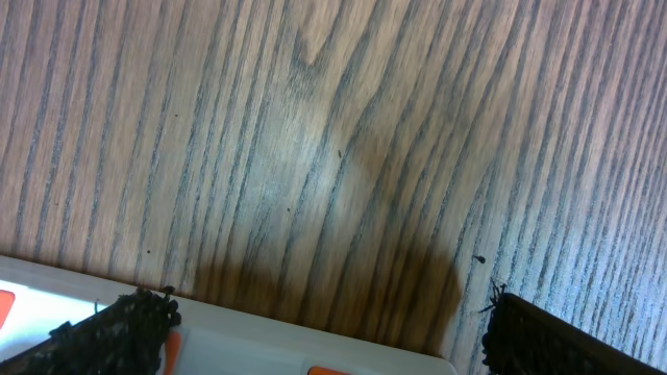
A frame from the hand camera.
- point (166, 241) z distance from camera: 12 centimetres
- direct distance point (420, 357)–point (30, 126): 16 centimetres
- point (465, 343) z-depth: 11 centimetres
